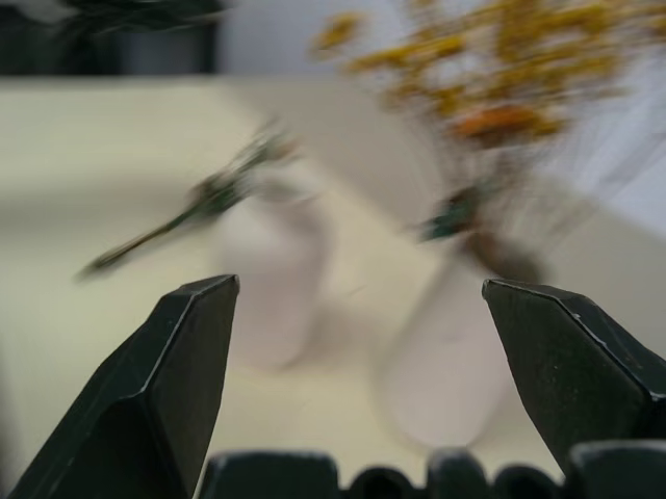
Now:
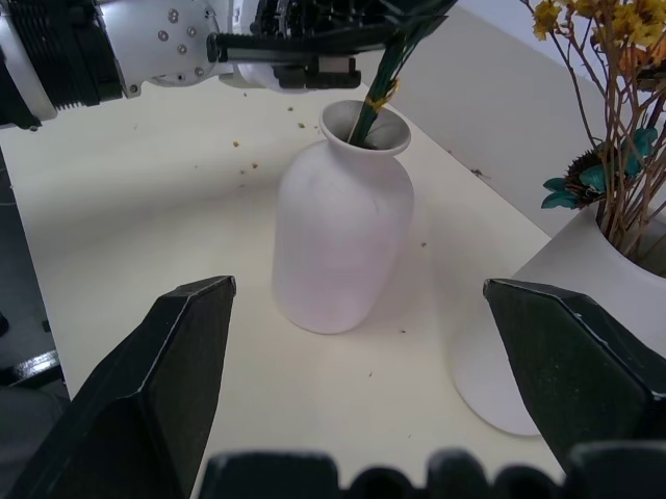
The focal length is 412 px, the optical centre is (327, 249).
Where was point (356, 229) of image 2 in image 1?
[278, 269]
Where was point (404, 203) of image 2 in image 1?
[319, 248]
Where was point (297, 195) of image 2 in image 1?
[228, 243]
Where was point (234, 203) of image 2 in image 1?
[179, 262]
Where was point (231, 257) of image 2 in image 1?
hidden
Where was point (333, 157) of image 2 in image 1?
[257, 211]
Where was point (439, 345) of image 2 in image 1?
[366, 378]
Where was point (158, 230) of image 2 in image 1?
[105, 287]
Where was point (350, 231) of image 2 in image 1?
[273, 271]
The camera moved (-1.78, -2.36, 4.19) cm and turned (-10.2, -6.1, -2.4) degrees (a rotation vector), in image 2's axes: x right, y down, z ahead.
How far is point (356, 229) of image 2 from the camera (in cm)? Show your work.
Match in image 1: (278, 269)
Lens distortion: small
Corrected for the turn = (278, 269) rotated by (10.2, 6.1, 2.4) degrees = (323, 194)
Disparity in y = 194 - 229 = -35 px
Pixels from centre = 194 - 249 = -55 px
Depth = (focal length · move down - pixels from centre · move ahead) / disparity = (412 · (-2.36) - (-55) · 4.19) / (-35) = (-972.32 - (-230.45)) / (-35) = -741.87 / (-35) = 21.2 cm
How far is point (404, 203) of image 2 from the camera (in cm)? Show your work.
Match in image 1: (319, 248)
Lens distortion: small
Corrected for the turn = (319, 248) rotated by (10.2, 6.1, 2.4) degrees = (365, 174)
Disparity in x = 365 - 404 = -39 px
Pixels from centre = 365 - 327 = 38 px
Depth = (focal length · move right - pixels from centre · move ahead) / disparity = (412 · (-1.78) - 38 · 4.19) / (-39) = (-733.36 - 159.22) / (-39) = -892.58 / (-39) = 22.9 cm
